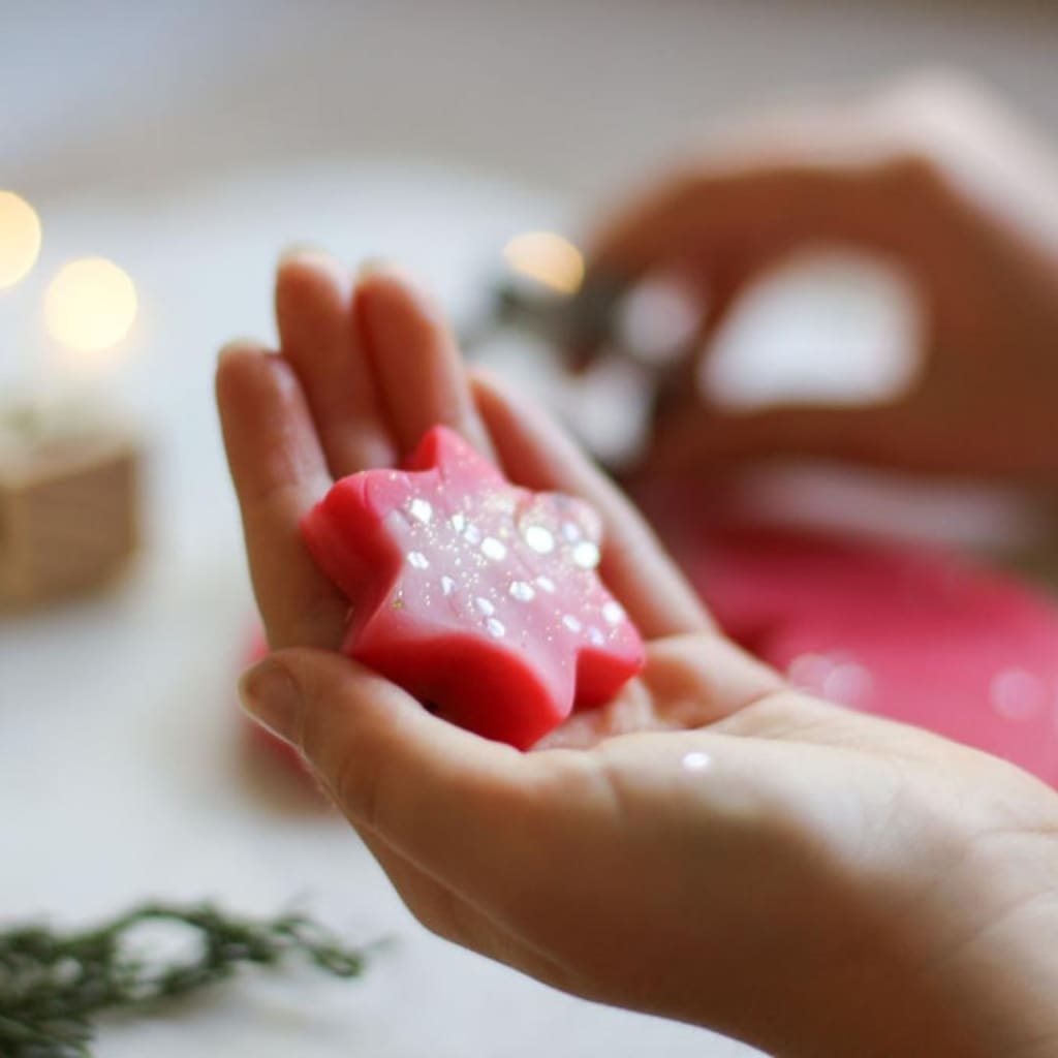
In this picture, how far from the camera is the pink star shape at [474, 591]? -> 32.4 centimetres
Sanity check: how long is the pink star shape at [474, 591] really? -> 5.0 centimetres
